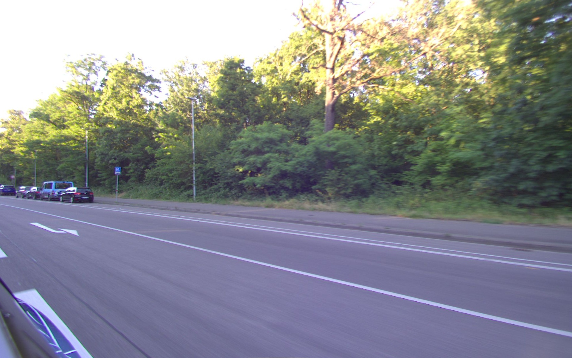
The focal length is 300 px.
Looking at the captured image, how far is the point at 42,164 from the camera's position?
168ft

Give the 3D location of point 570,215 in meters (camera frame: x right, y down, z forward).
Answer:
(10.73, 1.34, 11.05)

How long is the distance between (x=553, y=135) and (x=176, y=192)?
2745 cm

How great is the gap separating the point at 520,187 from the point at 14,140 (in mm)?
88136

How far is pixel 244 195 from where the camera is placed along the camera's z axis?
74.4ft

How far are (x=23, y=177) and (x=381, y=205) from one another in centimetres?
7936

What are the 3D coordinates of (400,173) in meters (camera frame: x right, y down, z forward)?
(8.66, -0.34, 21.68)

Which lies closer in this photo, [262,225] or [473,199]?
[262,225]

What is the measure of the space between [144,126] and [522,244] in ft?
122

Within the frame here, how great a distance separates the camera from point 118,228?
1080 cm

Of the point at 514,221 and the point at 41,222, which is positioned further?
the point at 41,222

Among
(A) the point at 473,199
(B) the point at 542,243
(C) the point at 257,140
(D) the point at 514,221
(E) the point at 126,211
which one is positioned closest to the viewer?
(B) the point at 542,243

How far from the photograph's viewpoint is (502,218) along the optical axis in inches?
451

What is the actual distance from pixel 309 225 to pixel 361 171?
681cm

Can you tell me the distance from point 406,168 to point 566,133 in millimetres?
11398

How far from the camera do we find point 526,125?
42.3ft

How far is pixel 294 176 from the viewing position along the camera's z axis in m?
20.5

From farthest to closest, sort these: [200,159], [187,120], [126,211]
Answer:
[187,120]
[200,159]
[126,211]

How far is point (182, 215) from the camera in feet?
54.8

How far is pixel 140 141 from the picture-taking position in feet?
113

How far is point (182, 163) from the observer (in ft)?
87.4

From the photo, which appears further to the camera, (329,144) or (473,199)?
(329,144)

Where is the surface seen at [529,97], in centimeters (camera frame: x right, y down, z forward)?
(957, -302, 1149)
